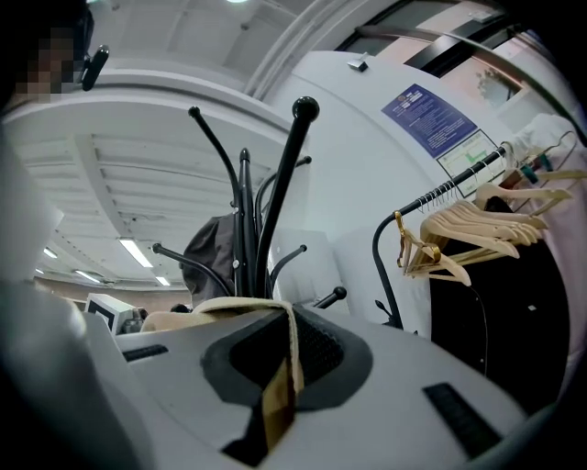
Has the surface at 236,155 got more than 50 cm of space between it and the camera? Reply YES or NO.
YES.
Has the surface at 212,279 got more than 10 cm of space between it and the camera? Reply YES or NO.
YES.
Has the surface at 393,146 got more than 90 cm of space between it and the camera? Reply YES or NO.
NO.
Has the surface at 339,297 got more than 10 cm of space between it and the camera? Reply YES or NO.
YES.
Has the surface at 330,219 got more than 45 cm of space between it and the camera? Reply YES or NO.
YES.
Has the surface at 414,240 got more than 46 cm of space between it and the camera? Reply YES or NO.
NO.
How far into the scene is the surface at 206,206, counting from the camera? (Unit: centimeters) Tell me briefly.
That's 161.0 cm.
Estimate the real-world distance between the surface at 330,219 and the surface at 212,279. (Unit: centimeters) Tell me briefly.
The distance is about 79.4 cm.
